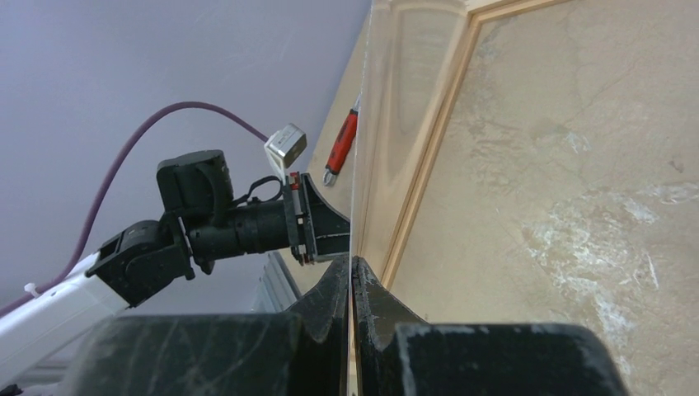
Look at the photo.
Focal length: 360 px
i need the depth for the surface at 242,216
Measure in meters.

0.39 meters

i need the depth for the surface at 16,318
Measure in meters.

0.33 meters

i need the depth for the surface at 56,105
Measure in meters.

0.53 meters

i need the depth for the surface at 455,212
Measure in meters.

0.36 meters

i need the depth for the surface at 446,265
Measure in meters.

0.36 meters

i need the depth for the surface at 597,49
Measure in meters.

0.28 meters

